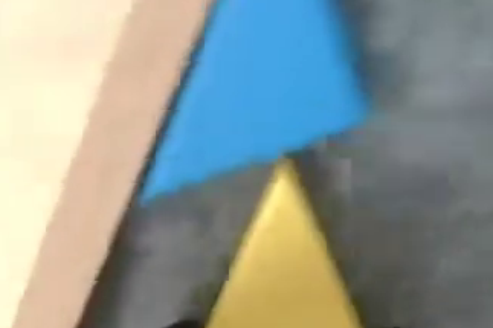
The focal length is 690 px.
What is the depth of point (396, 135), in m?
0.104
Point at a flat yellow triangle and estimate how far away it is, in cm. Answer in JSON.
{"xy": [286, 308], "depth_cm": 11.1}
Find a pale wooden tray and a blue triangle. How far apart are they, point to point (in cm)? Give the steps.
Pale wooden tray: pixel (99, 133), depth ≈ 9.5 cm
Blue triangle: pixel (264, 80), depth ≈ 9.1 cm
Offset in the image plane ≈ 2.4 cm
Depth offset = 9.5 - 9.1 = 0.4 cm
Straight-line distance = √(offset in the image plane² + depth offset²) = √(2.4² + 0.4²) = 2.4 cm
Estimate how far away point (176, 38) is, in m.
0.089
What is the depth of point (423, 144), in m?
0.105
